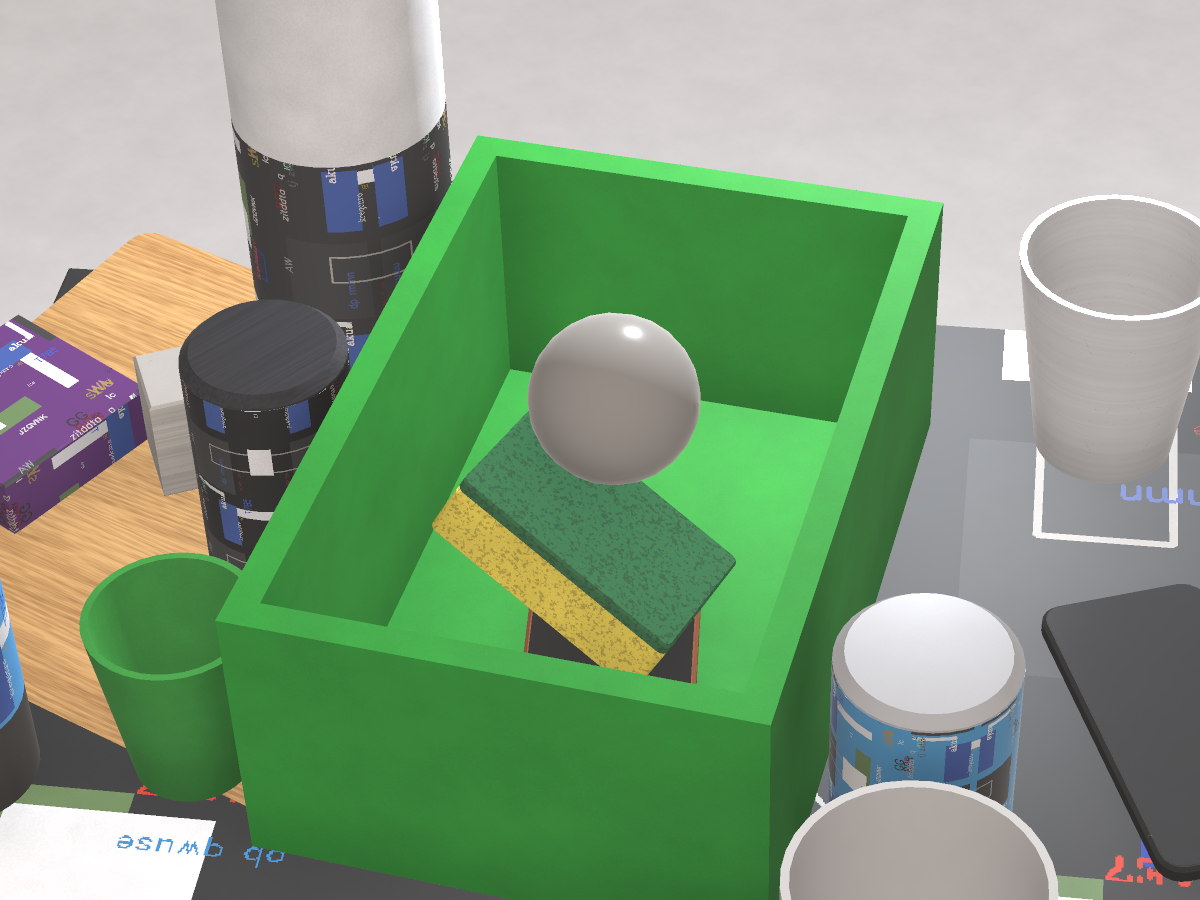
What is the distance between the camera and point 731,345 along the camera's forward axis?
4.134ft

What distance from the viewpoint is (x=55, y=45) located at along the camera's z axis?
299.9 centimetres

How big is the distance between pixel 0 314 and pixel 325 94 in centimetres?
159.0

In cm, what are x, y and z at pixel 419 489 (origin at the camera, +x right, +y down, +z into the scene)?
(-7.4, 1.6, 119.9)

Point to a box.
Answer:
(57, 420)

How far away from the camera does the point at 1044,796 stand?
111.2cm

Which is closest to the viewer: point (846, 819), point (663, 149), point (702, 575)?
point (846, 819)

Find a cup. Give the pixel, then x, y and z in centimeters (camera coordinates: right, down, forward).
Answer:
(1103, 360), at (20.4, -3.6, 118.7)

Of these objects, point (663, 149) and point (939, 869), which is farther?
point (663, 149)

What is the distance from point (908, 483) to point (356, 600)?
0.812 feet

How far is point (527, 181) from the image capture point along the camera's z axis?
123.2 cm

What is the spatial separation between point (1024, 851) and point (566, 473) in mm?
265

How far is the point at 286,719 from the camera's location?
105.0 centimetres

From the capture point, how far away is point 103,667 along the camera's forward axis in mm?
1071

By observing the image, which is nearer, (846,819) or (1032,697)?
(846,819)

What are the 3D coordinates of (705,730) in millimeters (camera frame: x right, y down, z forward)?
(36, 95, 991)

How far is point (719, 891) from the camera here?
1045mm

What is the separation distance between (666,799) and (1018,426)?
0.33m

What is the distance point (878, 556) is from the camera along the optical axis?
1.18m
